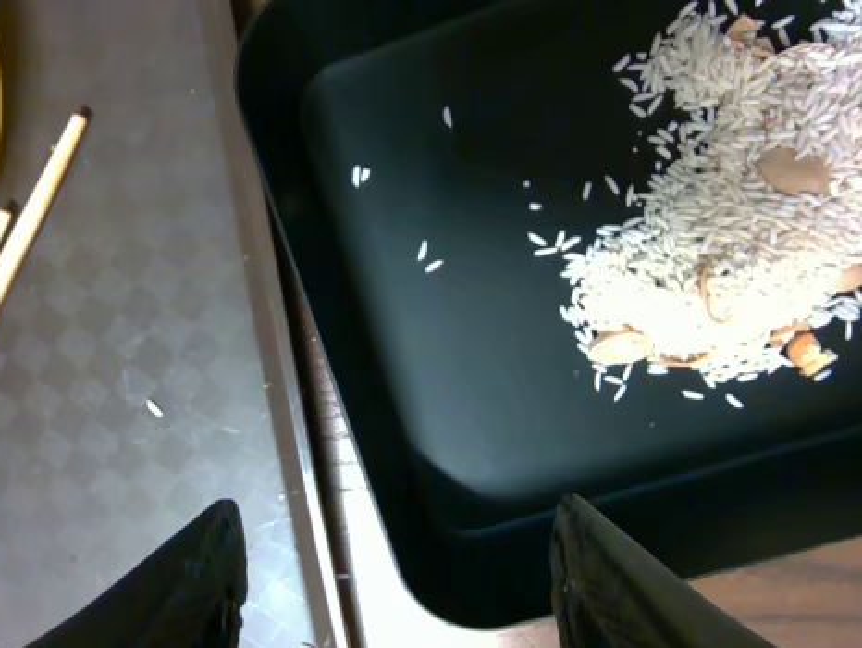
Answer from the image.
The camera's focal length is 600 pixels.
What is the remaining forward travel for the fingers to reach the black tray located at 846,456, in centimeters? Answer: 8.8cm in the pointing direction.
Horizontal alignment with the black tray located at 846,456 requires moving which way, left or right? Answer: Confirmed: right.
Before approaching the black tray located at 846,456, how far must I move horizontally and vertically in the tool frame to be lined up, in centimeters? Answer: You'd move 14.9cm right and 4.6cm down.
